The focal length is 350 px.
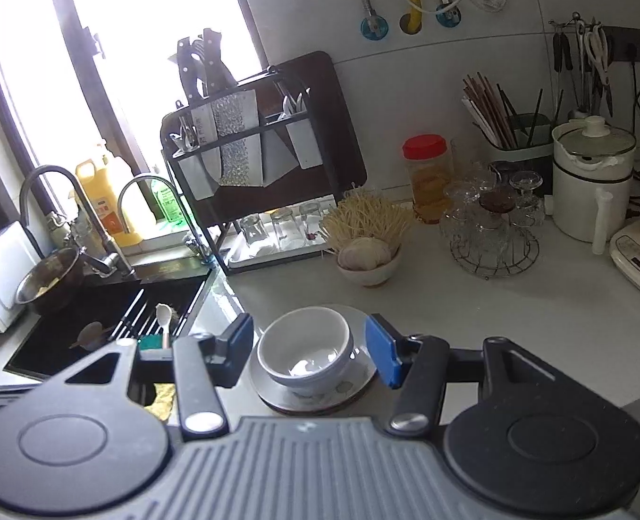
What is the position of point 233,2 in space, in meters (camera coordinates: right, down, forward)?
(-0.200, -0.602, 0.638)

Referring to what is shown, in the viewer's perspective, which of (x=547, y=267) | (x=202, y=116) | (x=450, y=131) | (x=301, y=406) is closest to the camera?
(x=301, y=406)

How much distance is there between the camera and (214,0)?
2.105 feet

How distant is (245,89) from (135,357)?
0.56m

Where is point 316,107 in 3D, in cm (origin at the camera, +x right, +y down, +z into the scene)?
(-0.5, -30.0, 64.4)

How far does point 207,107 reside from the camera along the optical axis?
555 millimetres

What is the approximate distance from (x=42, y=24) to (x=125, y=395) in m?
1.36

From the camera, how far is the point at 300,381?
384 mm

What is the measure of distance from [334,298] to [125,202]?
27.64 inches

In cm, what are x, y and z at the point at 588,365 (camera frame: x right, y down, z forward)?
(35.7, 14.8, 34.9)

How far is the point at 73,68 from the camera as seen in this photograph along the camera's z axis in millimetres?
752

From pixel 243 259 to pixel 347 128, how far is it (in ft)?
1.21

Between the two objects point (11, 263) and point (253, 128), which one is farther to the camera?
point (11, 263)

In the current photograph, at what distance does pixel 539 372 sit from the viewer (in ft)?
0.23

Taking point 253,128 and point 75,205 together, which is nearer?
point 253,128

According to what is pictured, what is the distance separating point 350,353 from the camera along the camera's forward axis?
0.41 meters

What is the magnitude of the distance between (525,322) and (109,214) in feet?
3.43

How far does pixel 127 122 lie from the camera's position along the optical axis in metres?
0.88

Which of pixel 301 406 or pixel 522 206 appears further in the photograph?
pixel 522 206

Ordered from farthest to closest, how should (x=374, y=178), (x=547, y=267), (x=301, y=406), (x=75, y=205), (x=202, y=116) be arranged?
(x=75, y=205) → (x=374, y=178) → (x=202, y=116) → (x=547, y=267) → (x=301, y=406)

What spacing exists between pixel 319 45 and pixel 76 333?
1.18 metres

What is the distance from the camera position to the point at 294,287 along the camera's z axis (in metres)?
0.67

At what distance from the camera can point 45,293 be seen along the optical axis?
31.35 inches
